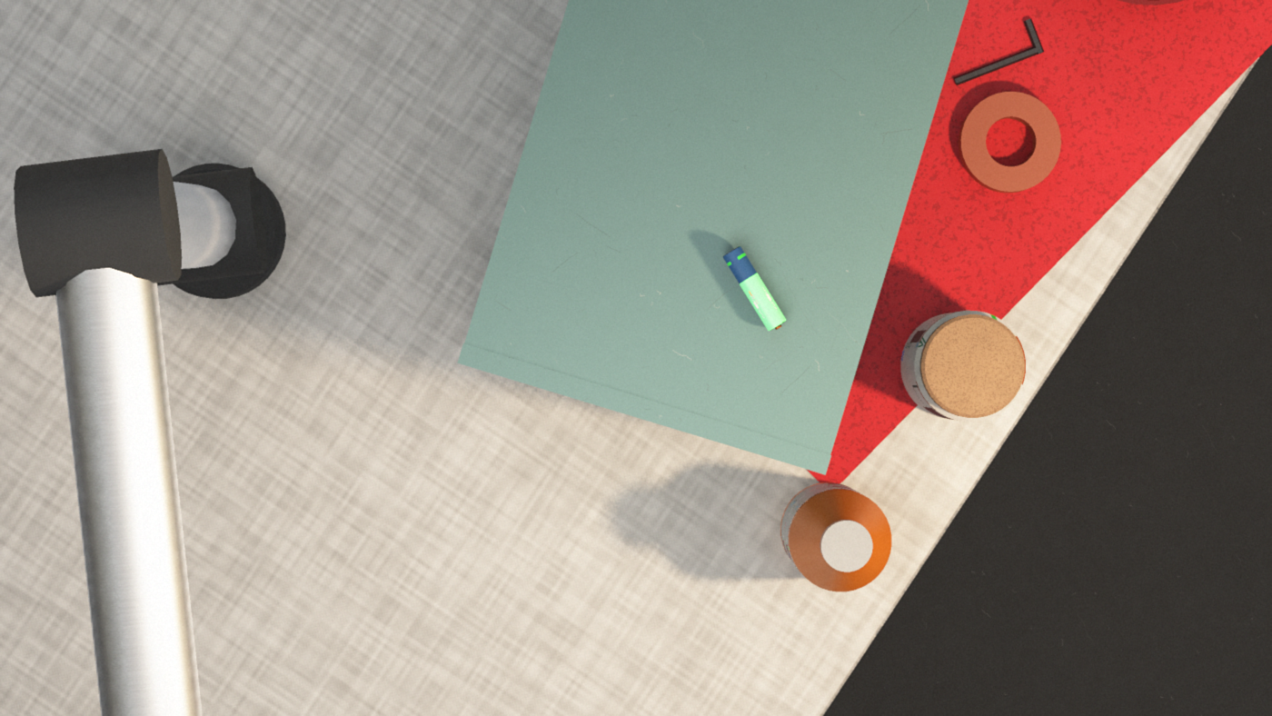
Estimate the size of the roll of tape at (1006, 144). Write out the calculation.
True span ~ 6.5 cm
Opposite edges: (973, 178), (1045, 106)
Apparent span = sqrt((1045 - 973)**2 + (178 - 106)**2) = 102 px
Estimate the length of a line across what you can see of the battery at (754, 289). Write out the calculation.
True span ~ 4.5 cm
Opposite edges: (731, 251), (778, 327)
Apparent span = sqrt((778 - 731)**2 + (327 - 251)**2) = 89 px
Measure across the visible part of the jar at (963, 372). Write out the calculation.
True span ~ 6.6 cm
Opposite edges: (963, 311), (963, 421)
Apparent span = 421 - 311 = 110 px
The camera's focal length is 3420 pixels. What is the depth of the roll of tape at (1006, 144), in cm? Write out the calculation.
Distance = focal length * true span / apparent span = 3420 * 6.5 / 102 = 217.9 cm
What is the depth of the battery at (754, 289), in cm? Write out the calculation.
Distance = focal length * true span / apparent span = 3420 * 4.5 / 89 = 172.9 cm
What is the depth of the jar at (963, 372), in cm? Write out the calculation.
Distance = focal length * true span / apparent span = 3420 * 6.6 / 110 = 205.2 cm
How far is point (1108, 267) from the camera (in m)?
2.19
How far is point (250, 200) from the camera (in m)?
2.06
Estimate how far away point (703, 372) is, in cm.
171.3
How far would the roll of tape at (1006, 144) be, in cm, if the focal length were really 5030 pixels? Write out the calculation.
Distance = focal length * true span / apparent span = 5030 * 6.5 / 102 = 320.5 cm
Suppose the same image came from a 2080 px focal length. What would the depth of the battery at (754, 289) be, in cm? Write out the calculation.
Distance = focal length * true span / apparent span = 2080 * 4.5 / 89 = 105.2 cm
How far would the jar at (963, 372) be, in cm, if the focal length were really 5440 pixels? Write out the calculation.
Distance = focal length * true span / apparent span = 5440 * 6.6 / 110 = 326.4 cm
